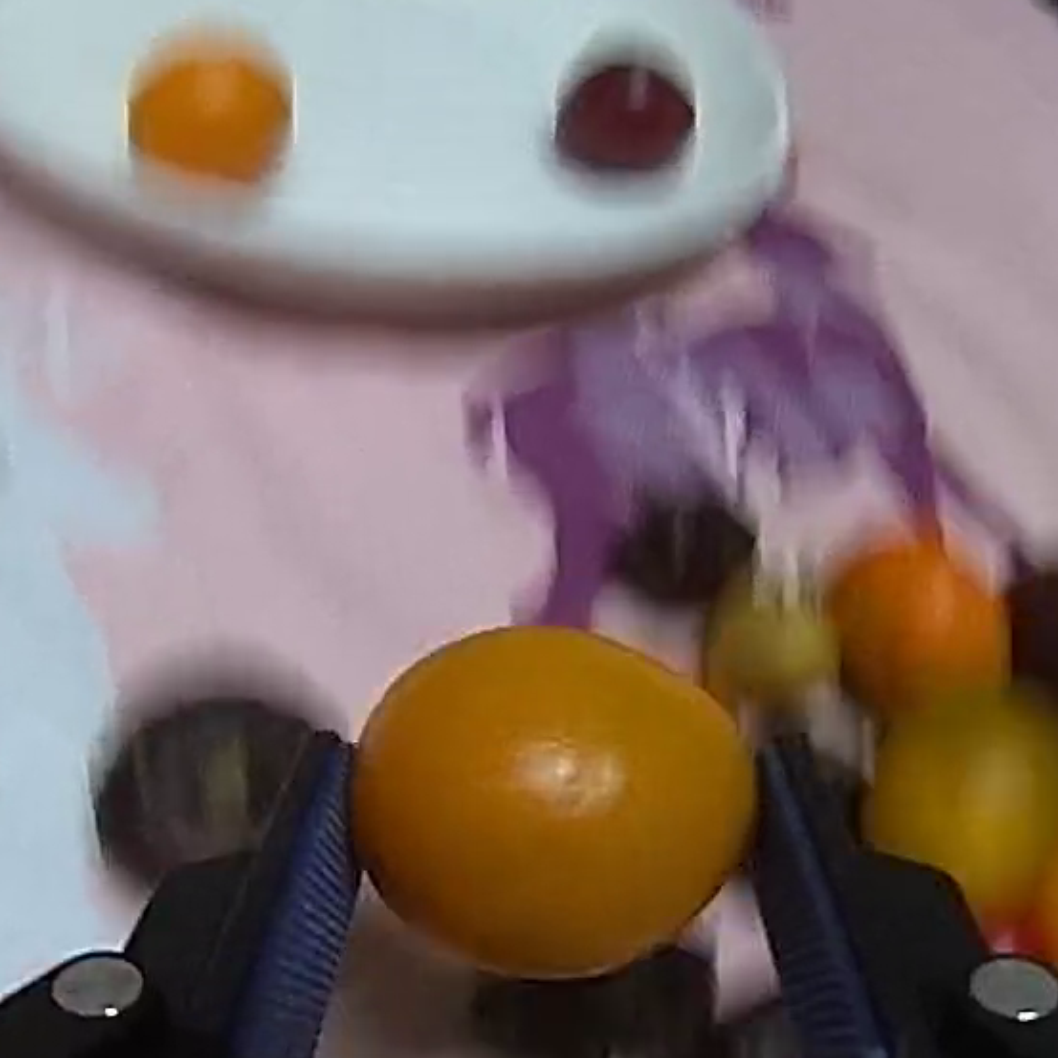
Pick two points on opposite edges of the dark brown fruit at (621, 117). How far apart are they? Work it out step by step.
Physical size ≈ 3.8 cm
Opposite edges: (557, 117), (695, 117)
Apparent size = 695 - 557 = 138 px
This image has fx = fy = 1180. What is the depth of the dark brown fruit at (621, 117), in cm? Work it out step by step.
Depth = focal length · physical size / apparent size = 1180 · 3.8 / 138 = 32.5 cm
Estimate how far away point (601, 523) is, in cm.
25.0
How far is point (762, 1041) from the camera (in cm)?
16.0
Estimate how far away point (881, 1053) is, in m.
0.073
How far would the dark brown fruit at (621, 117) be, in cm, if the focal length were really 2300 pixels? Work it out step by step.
Depth = focal length · physical size / apparent size = 2300 · 3.8 / 138 = 63.3 cm
